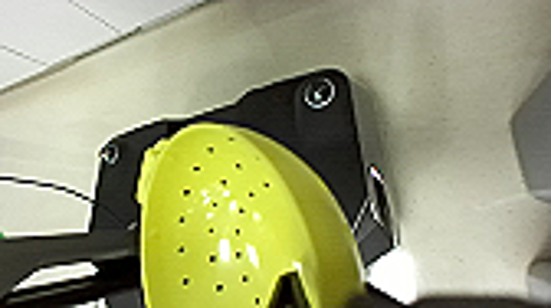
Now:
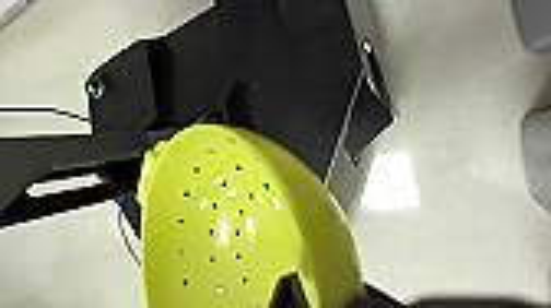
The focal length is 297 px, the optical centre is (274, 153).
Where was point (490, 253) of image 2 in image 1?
out of view
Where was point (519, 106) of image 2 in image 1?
[526, 249]
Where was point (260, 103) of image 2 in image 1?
hidden
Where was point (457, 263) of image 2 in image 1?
out of view
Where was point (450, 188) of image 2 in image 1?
out of view
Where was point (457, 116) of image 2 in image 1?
[461, 246]
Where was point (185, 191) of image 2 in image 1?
moved
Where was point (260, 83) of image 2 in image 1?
hidden
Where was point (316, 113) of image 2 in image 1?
hidden
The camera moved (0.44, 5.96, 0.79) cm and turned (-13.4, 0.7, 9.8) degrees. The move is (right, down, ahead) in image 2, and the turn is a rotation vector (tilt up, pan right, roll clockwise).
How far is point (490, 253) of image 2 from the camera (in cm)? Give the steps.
In image 1: out of view, so can't triangulate
Depth ≈ 63.2 cm
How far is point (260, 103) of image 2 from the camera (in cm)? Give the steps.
In image 1: hidden, so can't triangulate
Depth ≈ 49.4 cm
